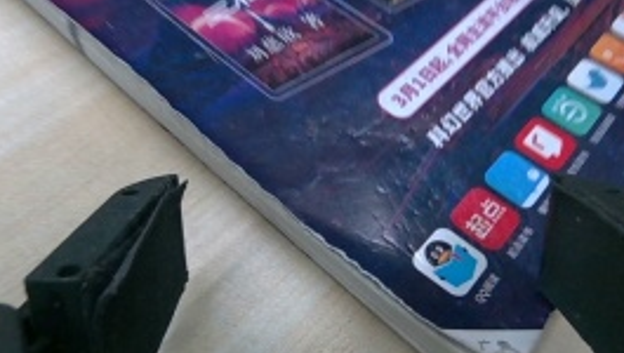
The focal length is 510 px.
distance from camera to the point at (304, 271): 12 cm
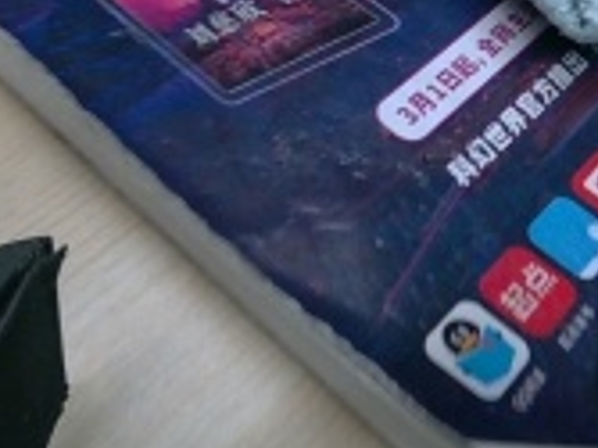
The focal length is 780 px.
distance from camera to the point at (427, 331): 11 cm
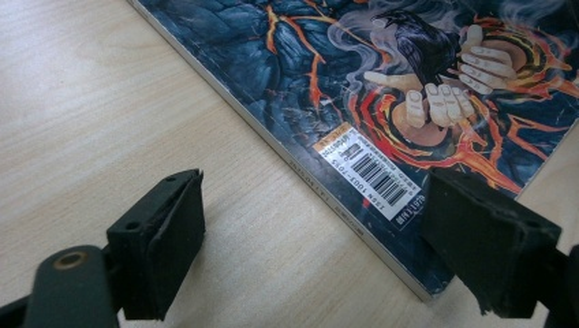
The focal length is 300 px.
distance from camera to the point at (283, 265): 10 cm
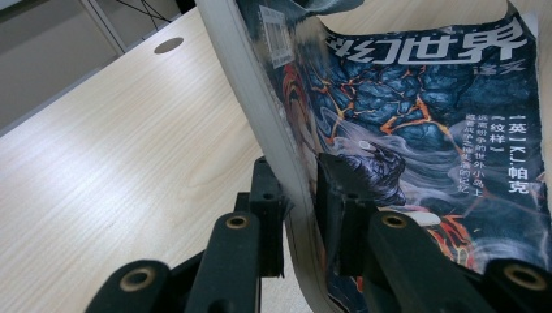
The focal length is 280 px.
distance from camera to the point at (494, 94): 19 cm
